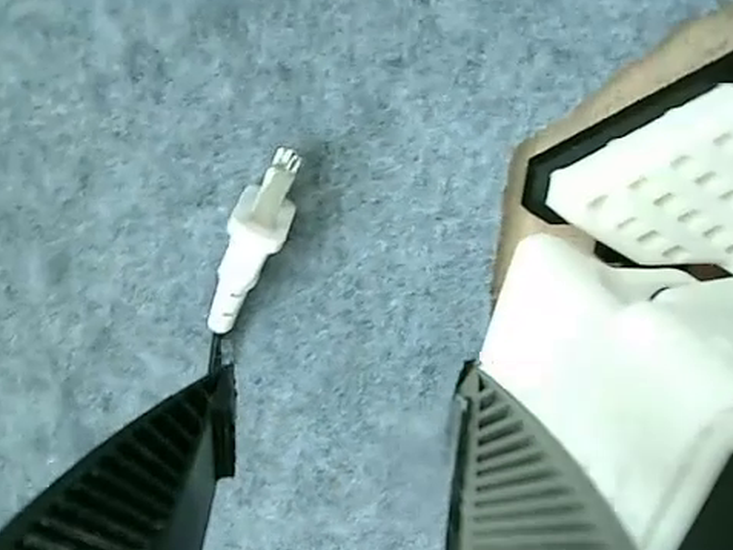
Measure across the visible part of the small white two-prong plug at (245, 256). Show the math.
True size ≈ 5.4 cm
Edge pixels: (215, 334), (289, 149)
Size in pixels = √((289 - 215)² + (334 - 149)²) = 199 px
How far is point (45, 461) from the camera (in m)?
0.219
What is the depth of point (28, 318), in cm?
19.8
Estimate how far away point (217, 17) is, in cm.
16.6
